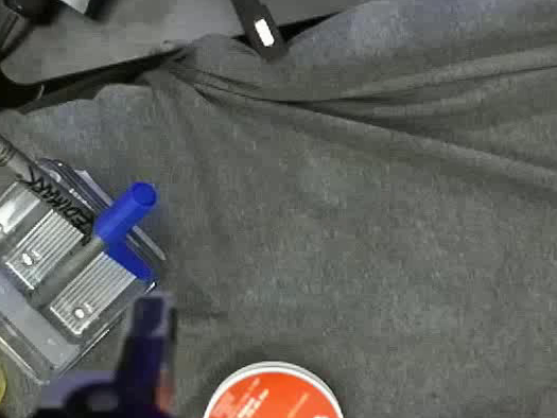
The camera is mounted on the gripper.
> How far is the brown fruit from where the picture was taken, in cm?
I can't find the brown fruit in this picture.
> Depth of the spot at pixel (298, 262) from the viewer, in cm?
Approximately 55.5 centimeters.
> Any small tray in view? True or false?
true
